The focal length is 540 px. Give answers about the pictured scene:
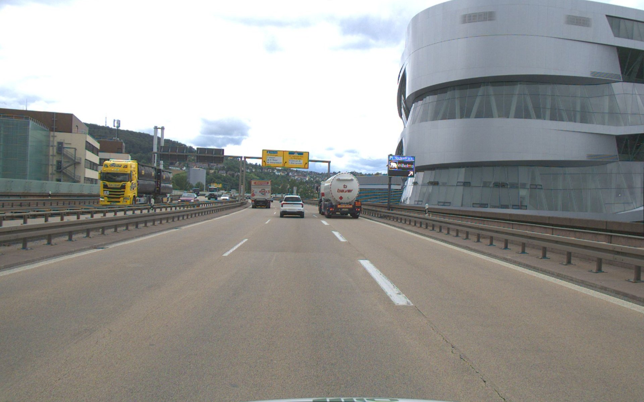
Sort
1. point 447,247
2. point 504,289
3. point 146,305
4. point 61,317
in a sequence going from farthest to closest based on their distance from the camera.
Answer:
point 447,247 > point 504,289 > point 146,305 > point 61,317

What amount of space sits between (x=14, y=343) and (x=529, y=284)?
8.18 metres

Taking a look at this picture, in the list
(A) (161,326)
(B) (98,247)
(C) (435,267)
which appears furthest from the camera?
(B) (98,247)

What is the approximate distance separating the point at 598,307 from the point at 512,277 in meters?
2.91

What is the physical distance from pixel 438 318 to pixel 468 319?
384 millimetres

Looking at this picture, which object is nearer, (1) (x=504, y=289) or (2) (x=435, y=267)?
(1) (x=504, y=289)

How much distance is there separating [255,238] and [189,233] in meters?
3.77

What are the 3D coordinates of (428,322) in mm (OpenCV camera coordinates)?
(1263, 1481, 6727)

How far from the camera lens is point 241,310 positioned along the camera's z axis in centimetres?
738

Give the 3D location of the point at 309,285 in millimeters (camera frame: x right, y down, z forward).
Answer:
(-315, 1477, 9498)

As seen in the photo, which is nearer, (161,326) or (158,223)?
(161,326)

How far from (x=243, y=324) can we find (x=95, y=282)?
4.27 m

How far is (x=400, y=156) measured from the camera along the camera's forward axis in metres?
41.9

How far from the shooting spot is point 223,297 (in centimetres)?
830

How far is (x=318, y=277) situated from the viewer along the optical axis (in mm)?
10520

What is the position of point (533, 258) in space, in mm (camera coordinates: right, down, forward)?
(5208, 1459, 13697)

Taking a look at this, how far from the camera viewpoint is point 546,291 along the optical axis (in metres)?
9.25

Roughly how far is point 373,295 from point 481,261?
231 inches

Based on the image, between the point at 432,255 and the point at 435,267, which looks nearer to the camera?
the point at 435,267

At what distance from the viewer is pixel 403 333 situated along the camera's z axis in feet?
20.4

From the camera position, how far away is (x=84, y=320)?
6648mm

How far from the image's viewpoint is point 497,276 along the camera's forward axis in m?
10.9

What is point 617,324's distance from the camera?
680 centimetres
